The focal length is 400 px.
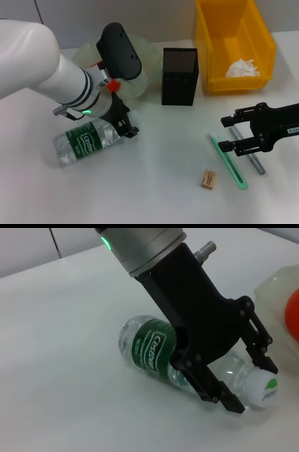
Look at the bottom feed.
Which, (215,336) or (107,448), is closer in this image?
(215,336)

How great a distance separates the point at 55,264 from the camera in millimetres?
815

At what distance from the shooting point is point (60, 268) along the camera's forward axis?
795 mm

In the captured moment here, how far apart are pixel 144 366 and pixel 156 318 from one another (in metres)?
0.056

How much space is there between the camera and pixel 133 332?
1.442 feet

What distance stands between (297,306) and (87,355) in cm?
26.0

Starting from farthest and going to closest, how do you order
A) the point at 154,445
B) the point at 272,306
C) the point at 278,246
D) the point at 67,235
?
the point at 67,235, the point at 278,246, the point at 272,306, the point at 154,445

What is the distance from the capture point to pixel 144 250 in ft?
0.947

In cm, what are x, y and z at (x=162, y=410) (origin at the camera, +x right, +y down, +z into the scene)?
(1.3, 7.1, 40.7)

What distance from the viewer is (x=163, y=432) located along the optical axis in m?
0.382

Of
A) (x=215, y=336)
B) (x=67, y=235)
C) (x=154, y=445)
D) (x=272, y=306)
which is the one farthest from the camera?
(x=67, y=235)

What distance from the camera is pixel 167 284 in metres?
0.297

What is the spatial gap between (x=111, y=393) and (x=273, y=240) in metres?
0.429

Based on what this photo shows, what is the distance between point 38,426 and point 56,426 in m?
0.020

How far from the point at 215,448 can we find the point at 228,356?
3.38 inches

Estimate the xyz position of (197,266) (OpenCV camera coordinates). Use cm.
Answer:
(3.6, -5.6, 30.1)

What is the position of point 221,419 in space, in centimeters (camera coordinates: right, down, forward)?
(6.8, 7.6, 38.0)

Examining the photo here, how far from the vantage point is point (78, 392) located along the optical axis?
459mm

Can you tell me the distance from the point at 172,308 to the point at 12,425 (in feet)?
0.787

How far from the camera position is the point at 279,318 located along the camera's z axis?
1.486 feet

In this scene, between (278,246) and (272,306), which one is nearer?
(272,306)

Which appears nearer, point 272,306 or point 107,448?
point 107,448

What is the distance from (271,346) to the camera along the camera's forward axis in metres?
0.456
